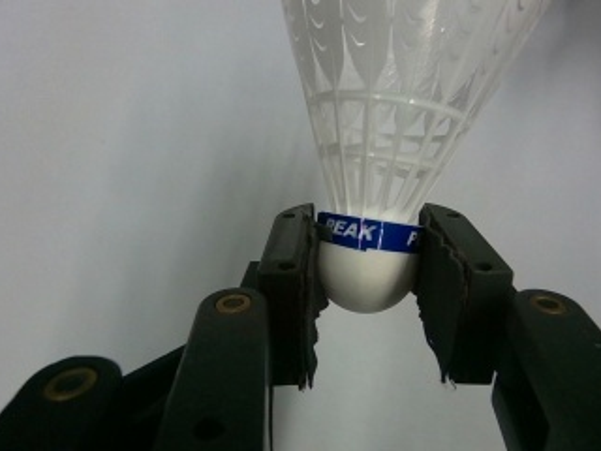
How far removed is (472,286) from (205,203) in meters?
0.160

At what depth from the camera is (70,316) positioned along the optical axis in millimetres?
196

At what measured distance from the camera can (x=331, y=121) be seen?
0.240ft

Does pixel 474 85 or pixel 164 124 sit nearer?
pixel 474 85

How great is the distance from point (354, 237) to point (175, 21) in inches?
7.96

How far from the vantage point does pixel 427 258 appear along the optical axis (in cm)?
8.3

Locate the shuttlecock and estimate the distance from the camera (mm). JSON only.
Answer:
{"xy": [372, 273], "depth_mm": 81}

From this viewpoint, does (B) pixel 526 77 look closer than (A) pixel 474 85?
No

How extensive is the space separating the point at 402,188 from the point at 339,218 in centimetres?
1.4

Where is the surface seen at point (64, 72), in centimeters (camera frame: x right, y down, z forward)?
(-12.4, -8.1, 22.3)

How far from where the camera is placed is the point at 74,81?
0.222m

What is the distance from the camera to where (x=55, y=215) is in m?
0.207

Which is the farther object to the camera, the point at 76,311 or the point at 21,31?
the point at 21,31

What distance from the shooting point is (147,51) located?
0.224m

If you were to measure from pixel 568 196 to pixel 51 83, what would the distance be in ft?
0.903

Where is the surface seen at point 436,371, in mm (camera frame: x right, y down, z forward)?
(63, 68, 185)

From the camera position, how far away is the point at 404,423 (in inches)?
7.11

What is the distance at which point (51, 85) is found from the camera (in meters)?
0.222
